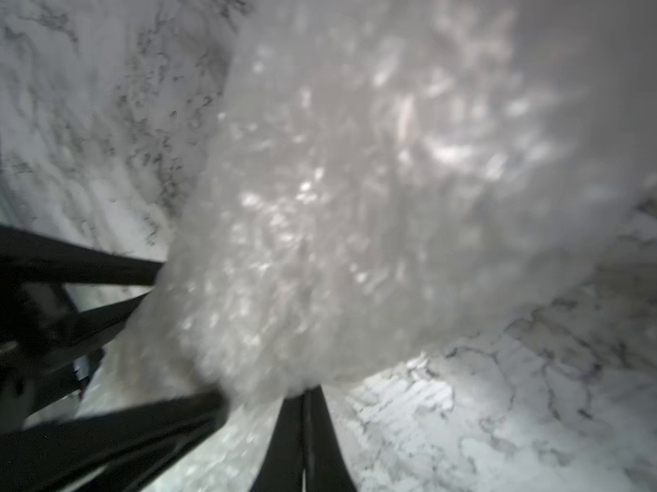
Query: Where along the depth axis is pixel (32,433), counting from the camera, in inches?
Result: 2.4 in.
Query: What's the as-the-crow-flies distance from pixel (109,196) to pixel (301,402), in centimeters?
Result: 22.8 cm.
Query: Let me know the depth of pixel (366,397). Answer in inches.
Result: 5.1 in.
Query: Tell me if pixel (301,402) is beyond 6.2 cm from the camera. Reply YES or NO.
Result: YES.
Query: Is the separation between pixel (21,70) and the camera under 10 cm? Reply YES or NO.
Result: NO.
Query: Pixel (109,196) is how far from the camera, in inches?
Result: 8.2 in.
